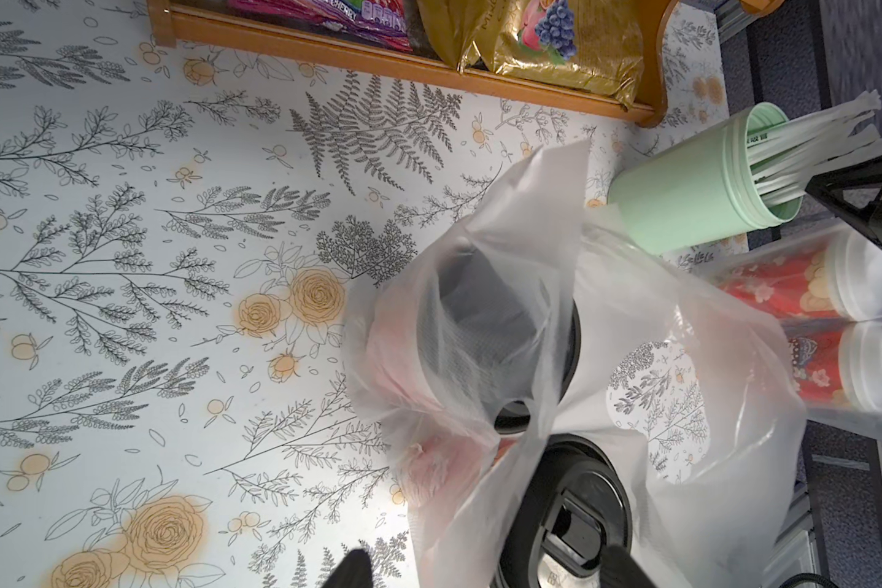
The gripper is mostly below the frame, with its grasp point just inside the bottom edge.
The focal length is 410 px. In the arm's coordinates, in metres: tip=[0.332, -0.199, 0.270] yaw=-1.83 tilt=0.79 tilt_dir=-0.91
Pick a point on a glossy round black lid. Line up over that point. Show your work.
Glossy round black lid: at (574, 508)
Going straight down, the gripper lands at: (304, 443)
Error right in the picture ≈ 0.093 m
Error up in the picture ≈ -0.015 m
Picture right, in the arm's axes = (cos(yaw), sin(yaw)) = (cos(-1.83), sin(-1.83)) = (-0.256, -0.967)
Picture up, in the arm's axes = (-sin(yaw), cos(yaw)) = (0.967, -0.256)
Move = error right * picture right + error up * picture up = 0.093 * (-0.256, -0.967) + (-0.015) * (0.967, -0.256) = (-0.038, -0.086) m
Target = tip + move = (0.332, -0.199) + (-0.038, -0.086) = (0.294, -0.285) m
Length of the move = sqrt((-0.038)^2 + (-0.086)^2) = 0.094 m
Already lined up (within 0.02 m)? 0.094 >= 0.02, so no
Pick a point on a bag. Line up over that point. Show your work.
Bag: at (545, 22)
Going straight down, the gripper lands at: (304, 443)
Error right in the picture ≈ 0.180 m
Error up in the picture ≈ 0.352 m
Picture right, in the arm's axes = (cos(yaw), sin(yaw)) = (cos(-1.83), sin(-1.83)) = (-0.256, -0.967)
Picture up, in the arm's axes = (-sin(yaw), cos(yaw)) = (0.967, -0.256)
Move = error right * picture right + error up * picture up = 0.180 * (-0.256, -0.967) + 0.352 * (0.967, -0.256) = (0.294, -0.264) m
Target = tip + move = (0.332, -0.199) + (0.294, -0.264) = (0.626, -0.463) m
Length of the move = sqrt(0.294^2 + (-0.264)^2) = 0.395 m
Already lined up (within 0.02 m)? 0.395 >= 0.02, so no
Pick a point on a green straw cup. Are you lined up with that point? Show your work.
Green straw cup: at (685, 199)
Going straight down, the gripper lands at: (304, 443)
Error right in the picture ≈ 0.319 m
Error up in the picture ≈ 0.209 m
Picture right, in the arm's axes = (cos(yaw), sin(yaw)) = (cos(-1.83), sin(-1.83)) = (-0.256, -0.967)
Picture up, in the arm's axes = (-sin(yaw), cos(yaw)) = (0.967, -0.256)
Move = error right * picture right + error up * picture up = 0.319 * (-0.256, -0.967) + 0.209 * (0.967, -0.256) = (0.120, -0.362) m
Target = tip + move = (0.332, -0.199) + (0.120, -0.362) = (0.452, -0.561) m
Length of the move = sqrt(0.120^2 + (-0.362)^2) = 0.381 m
Lined up (within 0.02 m)? 0.381 >= 0.02, so no
